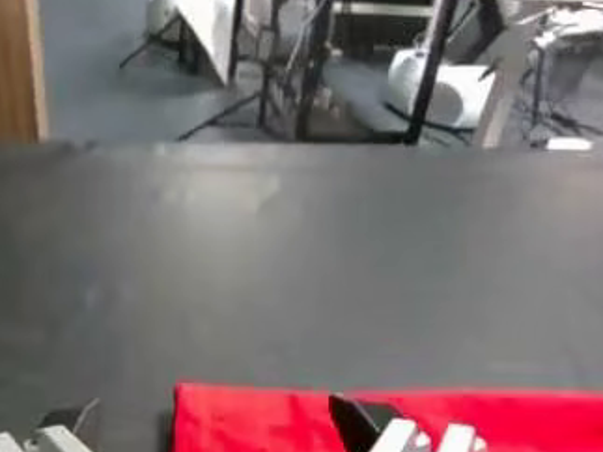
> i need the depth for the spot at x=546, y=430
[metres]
0.313m.
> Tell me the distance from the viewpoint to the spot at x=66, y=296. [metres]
0.354m.
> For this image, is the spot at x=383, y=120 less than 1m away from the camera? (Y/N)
N.
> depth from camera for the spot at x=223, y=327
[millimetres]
357mm.
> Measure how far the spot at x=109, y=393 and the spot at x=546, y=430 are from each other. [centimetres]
21.5cm.
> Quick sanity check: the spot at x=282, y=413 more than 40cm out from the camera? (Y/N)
N.
